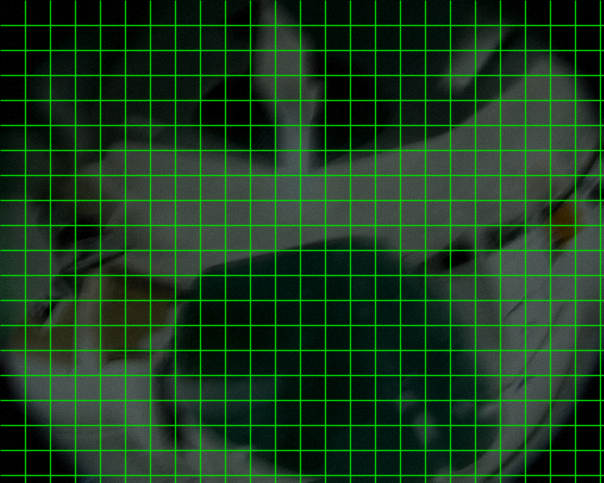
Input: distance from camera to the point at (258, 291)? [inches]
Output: 13.0in
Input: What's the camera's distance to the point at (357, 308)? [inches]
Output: 9.2in
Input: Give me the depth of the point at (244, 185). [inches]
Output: 8.0in
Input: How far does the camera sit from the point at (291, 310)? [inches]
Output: 10.6in
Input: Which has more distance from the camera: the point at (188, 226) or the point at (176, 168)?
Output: The point at (188, 226)
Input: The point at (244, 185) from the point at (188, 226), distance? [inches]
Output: 7.3in
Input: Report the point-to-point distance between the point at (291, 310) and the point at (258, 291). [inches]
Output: 4.1in
